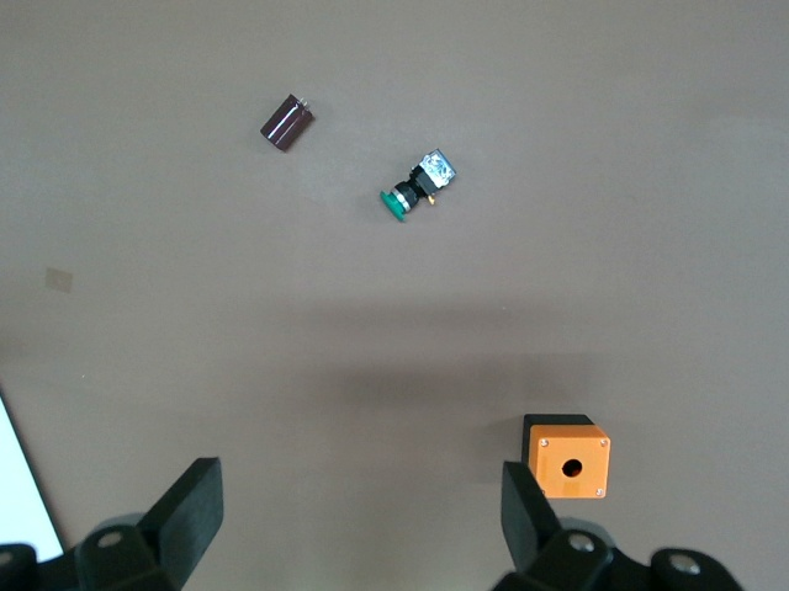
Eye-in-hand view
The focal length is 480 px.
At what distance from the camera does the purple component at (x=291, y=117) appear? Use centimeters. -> ~49.0 cm
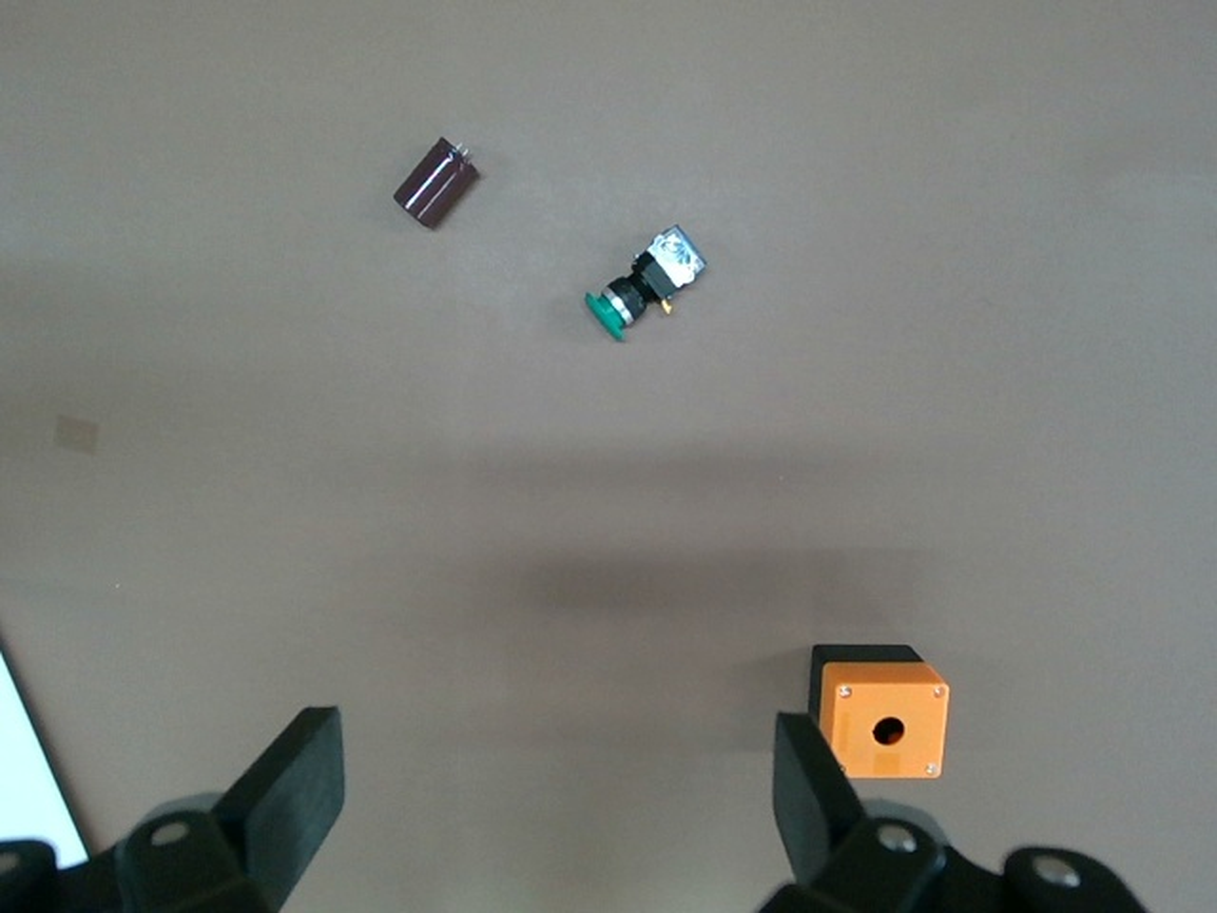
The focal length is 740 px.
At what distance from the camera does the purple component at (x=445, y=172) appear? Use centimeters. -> ~47.2 cm
